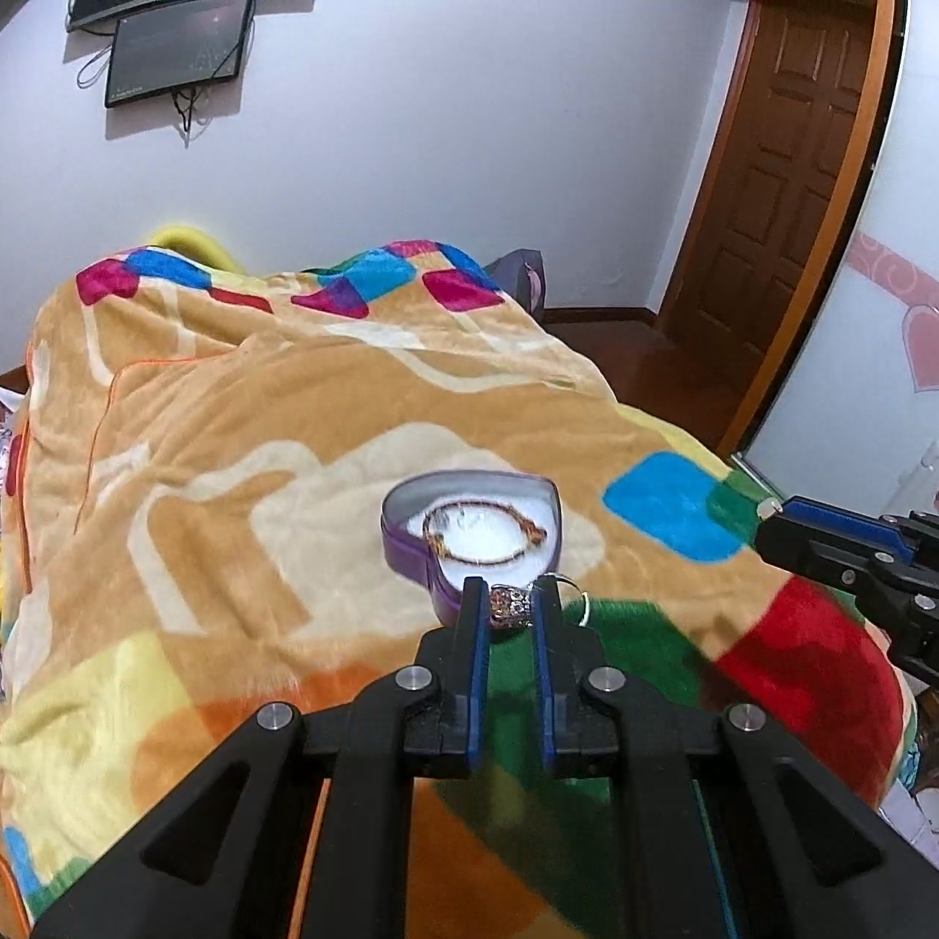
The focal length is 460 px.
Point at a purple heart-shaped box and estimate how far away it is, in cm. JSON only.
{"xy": [430, 566], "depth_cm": 21.9}
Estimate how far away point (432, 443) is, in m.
0.32
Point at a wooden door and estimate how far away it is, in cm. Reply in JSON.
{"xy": [785, 171], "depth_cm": 127.7}
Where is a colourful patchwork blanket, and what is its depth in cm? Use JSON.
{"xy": [289, 444], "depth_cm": 28.0}
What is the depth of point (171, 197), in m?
0.83
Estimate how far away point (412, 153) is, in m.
1.14
